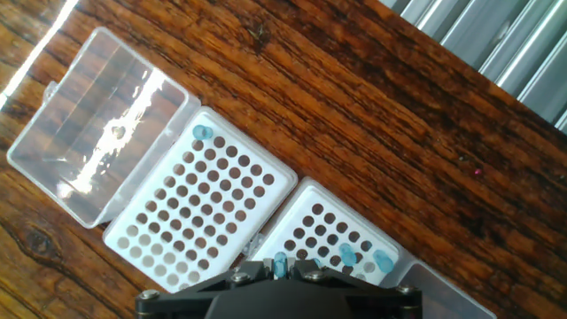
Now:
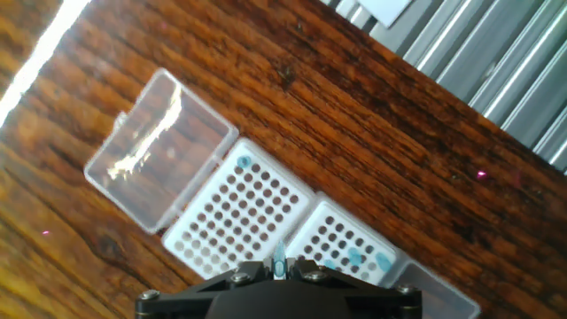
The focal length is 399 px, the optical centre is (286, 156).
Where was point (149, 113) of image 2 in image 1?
[88, 80]
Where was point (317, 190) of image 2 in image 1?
[298, 171]
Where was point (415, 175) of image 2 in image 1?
[414, 155]
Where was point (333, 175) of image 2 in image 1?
[316, 157]
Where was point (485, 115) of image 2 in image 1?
[499, 84]
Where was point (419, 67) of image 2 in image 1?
[420, 26]
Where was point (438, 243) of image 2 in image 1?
[441, 238]
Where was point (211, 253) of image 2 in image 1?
[164, 251]
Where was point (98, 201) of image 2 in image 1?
[28, 189]
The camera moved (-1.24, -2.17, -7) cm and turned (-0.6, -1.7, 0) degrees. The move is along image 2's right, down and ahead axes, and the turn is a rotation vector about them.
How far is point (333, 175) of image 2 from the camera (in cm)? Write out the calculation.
Same point in image 1: (316, 157)
Lens distortion: small
Without the rotation = (316, 157) rotated by (0.6, 1.7, 0) degrees = (328, 153)
Disparity in y = 153 - 175 = -22 px
Pixels from centre = 153 - 156 = -3 px
Depth = (focal length * move down - pixels from centre * move ahead) / disparity = (399 * (-2.17) - (-3) * (-7)) / (-22) = (-865.83 - 21) / (-22) = -886.83 / (-22) = 40.3 cm
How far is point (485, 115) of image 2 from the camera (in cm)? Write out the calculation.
Same point in image 1: (499, 84)
Lens distortion: small
Without the rotation = (499, 84) rotated by (0.6, 1.7, 0) degrees = (515, 78)
Disparity in y = 78 - 115 = -37 px
Pixels from centre = 78 - 156 = -78 px
Depth = (focal length * move down - pixels from centre * move ahead) / disparity = (399 * (-2.17) - (-78) * (-7)) / (-37) = (-865.83 - 546) / (-37) = -1411.83 / (-37) = 38.2 cm
